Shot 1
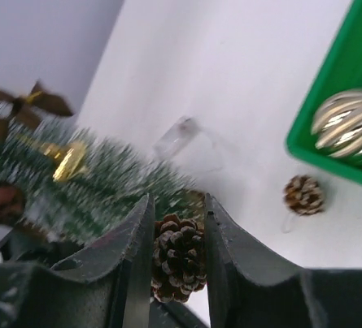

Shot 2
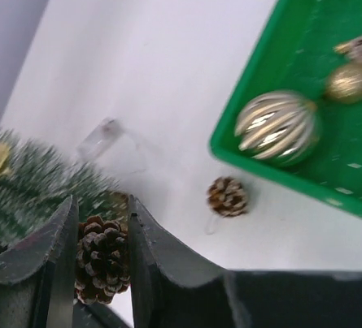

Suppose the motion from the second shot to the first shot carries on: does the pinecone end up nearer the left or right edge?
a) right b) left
a
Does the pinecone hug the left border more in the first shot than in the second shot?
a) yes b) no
b
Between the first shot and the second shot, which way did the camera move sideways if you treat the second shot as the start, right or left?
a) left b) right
a
